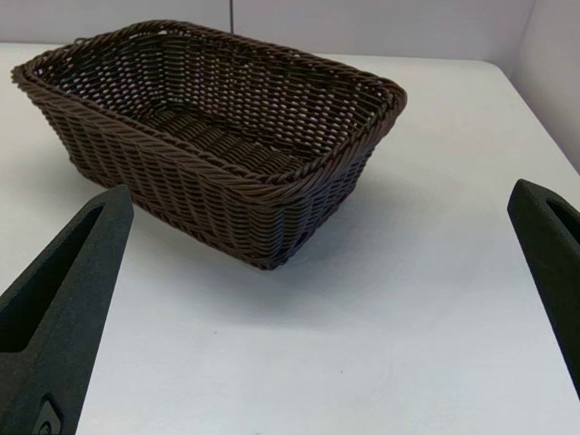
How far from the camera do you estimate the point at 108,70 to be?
1.575ft

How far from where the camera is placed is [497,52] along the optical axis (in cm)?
71.4

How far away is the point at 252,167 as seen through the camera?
46.7 centimetres

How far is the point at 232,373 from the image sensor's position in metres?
0.311

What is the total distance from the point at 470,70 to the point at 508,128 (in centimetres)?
17.3

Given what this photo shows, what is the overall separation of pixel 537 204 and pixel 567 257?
0.017 meters

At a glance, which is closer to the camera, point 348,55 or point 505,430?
point 505,430

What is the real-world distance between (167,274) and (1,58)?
54.8 centimetres

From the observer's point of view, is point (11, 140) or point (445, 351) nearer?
point (445, 351)

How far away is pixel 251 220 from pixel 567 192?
33.1cm

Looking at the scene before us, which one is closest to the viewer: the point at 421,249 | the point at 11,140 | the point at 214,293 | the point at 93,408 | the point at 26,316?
the point at 26,316

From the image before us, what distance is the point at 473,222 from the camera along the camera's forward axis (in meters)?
0.441

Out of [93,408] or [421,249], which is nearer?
[93,408]

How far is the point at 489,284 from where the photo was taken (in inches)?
14.99

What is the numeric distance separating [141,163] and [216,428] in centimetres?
19.6

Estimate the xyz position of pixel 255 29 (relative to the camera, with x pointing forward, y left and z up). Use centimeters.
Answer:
(69.9, 5.0, 26.8)

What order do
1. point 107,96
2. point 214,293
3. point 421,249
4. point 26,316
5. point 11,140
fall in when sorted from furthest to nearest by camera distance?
point 11,140 > point 107,96 > point 421,249 > point 214,293 > point 26,316

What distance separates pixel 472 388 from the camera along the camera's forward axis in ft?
1.014

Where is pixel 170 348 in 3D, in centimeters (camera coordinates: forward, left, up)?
(32.4, 8.0, -8.7)

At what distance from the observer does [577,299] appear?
97 mm

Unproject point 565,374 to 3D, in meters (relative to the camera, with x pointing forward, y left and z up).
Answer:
(0.320, -0.178, -0.101)

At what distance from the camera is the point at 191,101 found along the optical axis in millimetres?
536

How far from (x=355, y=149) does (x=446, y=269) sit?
126 mm
